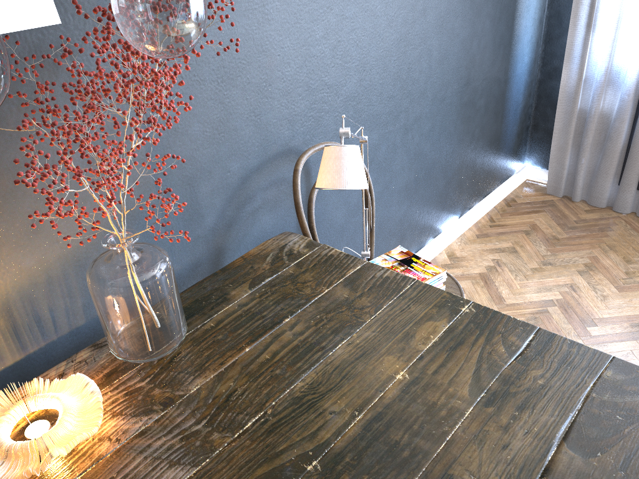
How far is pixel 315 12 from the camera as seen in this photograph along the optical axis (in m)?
1.73

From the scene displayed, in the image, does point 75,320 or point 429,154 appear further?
point 429,154

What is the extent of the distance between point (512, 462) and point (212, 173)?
3.57 ft

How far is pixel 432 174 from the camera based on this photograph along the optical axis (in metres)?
2.66

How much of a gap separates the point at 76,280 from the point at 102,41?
1.89ft

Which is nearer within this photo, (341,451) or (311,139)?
(341,451)

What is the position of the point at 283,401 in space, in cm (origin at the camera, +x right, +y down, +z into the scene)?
(-7, 31, 112)

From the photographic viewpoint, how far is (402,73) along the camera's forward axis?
7.22 ft

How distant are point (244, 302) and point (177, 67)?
0.70 metres

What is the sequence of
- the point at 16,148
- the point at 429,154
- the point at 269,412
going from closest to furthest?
the point at 269,412
the point at 16,148
the point at 429,154

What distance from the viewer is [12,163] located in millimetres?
1182

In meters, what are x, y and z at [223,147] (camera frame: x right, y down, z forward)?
(-0.28, -0.29, 1.61)

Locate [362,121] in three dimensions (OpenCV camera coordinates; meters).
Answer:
(0.16, -0.48, 2.10)

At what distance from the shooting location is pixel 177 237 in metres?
1.59

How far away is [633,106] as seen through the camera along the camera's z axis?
2.88 meters

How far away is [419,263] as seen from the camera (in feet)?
6.17

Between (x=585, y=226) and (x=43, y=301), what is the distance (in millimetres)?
2722

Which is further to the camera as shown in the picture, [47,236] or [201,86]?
[201,86]

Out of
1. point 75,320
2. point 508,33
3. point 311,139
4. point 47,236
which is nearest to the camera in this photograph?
point 47,236

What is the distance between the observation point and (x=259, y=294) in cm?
145

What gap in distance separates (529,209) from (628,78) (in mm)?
835

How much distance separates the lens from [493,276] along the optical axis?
2.68 meters

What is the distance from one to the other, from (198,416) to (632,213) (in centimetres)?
289
